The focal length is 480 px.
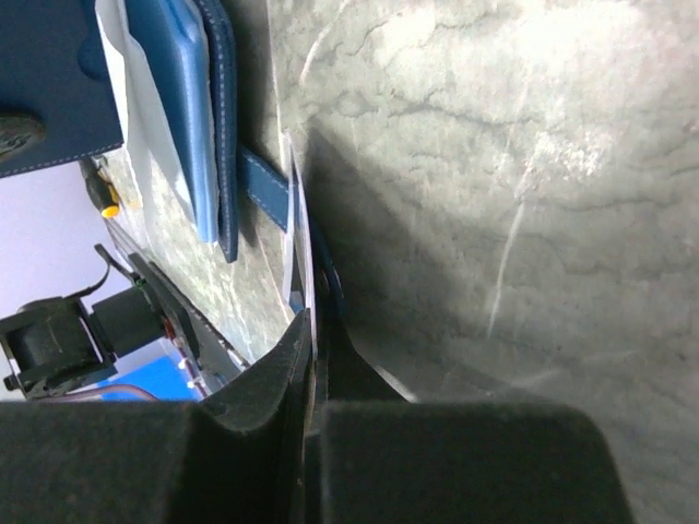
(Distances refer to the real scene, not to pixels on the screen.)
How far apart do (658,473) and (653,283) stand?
0.03 meters

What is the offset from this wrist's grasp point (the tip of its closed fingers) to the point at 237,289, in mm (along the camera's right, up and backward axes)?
(-49, 4, -95)

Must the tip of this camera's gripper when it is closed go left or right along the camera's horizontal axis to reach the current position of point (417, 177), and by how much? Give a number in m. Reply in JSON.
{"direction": "right", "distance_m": 0.022}

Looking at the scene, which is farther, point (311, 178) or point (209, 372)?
point (209, 372)

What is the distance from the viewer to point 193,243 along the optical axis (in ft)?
0.93

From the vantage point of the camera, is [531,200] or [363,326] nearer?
[531,200]

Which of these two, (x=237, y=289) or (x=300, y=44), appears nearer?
(x=300, y=44)

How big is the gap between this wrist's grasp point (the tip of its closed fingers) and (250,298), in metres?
0.09

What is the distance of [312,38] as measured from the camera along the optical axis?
0.10m

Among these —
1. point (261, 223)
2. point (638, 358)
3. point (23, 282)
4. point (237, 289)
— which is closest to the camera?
point (638, 358)

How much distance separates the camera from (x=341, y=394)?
81 millimetres

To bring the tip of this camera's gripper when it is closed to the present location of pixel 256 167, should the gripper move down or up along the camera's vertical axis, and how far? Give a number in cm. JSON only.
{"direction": "up", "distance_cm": 4.7}

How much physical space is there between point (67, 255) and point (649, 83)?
31.29 inches

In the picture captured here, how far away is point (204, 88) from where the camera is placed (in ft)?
0.41

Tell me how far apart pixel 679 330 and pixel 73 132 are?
212 millimetres

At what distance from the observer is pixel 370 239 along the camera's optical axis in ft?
0.38

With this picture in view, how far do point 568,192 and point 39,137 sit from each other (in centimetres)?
19.5

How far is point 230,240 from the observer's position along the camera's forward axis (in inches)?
6.93

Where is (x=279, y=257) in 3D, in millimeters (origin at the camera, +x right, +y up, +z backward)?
(-26, 2, -174)

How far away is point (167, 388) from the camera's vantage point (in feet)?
2.36

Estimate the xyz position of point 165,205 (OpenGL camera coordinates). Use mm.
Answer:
(-121, 37, -306)

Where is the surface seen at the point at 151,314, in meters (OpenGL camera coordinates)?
(-0.203, -0.054, -0.480)

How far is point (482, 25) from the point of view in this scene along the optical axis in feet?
0.22

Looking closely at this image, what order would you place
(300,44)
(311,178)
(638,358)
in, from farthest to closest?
(311,178) → (300,44) → (638,358)

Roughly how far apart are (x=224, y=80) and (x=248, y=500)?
0.11 metres

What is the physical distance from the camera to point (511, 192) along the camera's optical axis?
7.6cm

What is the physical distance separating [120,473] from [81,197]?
0.77 meters
